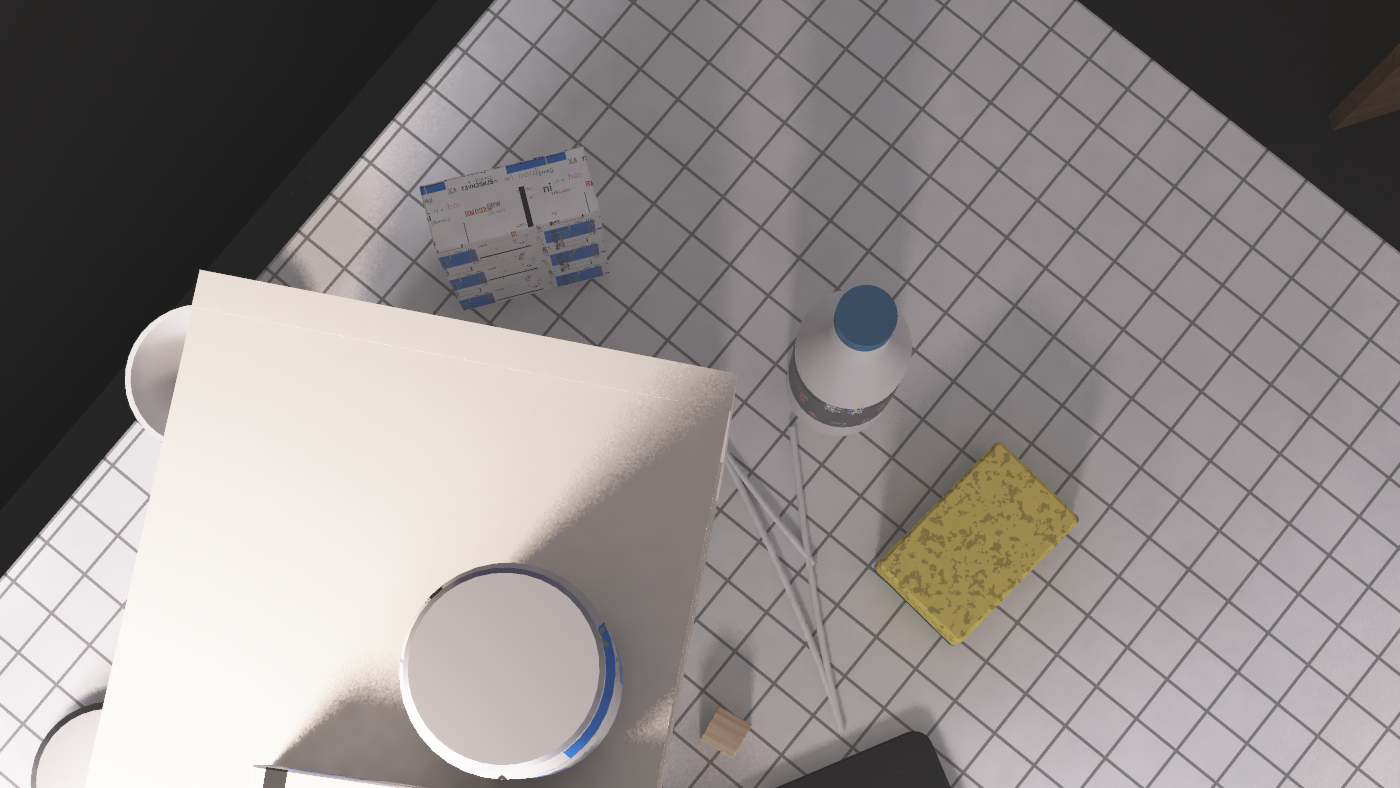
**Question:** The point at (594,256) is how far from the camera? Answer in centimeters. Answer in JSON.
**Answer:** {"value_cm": 145}

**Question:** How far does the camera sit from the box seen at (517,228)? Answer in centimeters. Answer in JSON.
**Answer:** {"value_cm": 133}

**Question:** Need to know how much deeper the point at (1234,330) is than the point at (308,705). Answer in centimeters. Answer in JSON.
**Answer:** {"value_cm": 42}

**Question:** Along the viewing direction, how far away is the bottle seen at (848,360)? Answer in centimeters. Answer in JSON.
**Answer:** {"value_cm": 132}

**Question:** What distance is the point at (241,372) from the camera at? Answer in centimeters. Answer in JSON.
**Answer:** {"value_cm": 110}

